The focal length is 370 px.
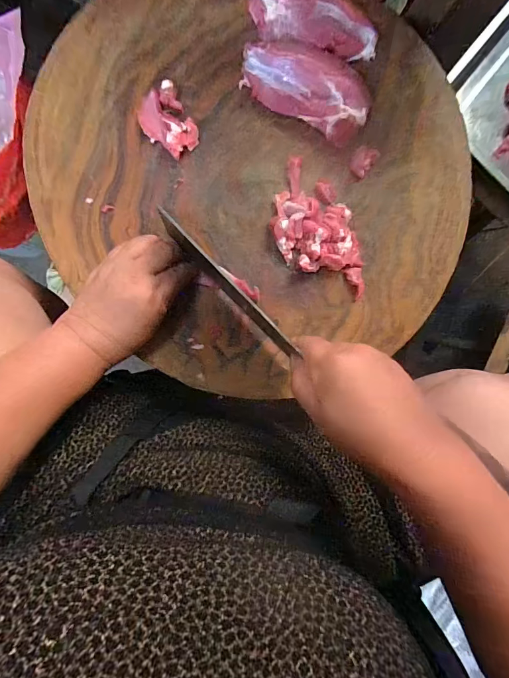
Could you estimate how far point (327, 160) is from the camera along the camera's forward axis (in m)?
0.412

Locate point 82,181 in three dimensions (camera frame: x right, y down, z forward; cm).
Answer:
(-17.1, -15.6, 36.9)

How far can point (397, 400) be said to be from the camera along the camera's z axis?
0.257m

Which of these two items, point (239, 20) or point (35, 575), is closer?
point (35, 575)

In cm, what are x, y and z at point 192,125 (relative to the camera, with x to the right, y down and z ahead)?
(-6.2, -21.4, 37.2)

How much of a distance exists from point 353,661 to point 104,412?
28.5 cm

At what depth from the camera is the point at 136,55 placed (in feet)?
1.234

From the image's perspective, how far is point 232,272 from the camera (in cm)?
39.1

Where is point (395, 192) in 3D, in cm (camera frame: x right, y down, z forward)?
(15.8, -16.4, 41.5)

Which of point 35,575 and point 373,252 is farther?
point 373,252

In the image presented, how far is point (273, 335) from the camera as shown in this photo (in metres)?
0.398

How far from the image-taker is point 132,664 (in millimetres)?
157

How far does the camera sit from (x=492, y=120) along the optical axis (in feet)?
1.734

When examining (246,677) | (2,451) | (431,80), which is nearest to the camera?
(246,677)

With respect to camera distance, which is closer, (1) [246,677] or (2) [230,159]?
(1) [246,677]

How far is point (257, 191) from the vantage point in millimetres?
396

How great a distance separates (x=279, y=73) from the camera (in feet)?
1.206

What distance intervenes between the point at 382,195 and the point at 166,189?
0.234 metres

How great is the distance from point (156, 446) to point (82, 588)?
163 millimetres

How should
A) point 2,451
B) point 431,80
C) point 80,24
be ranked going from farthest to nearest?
point 431,80
point 80,24
point 2,451

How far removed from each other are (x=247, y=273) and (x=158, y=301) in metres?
0.112

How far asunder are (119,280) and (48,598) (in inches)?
8.61

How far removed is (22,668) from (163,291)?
245mm
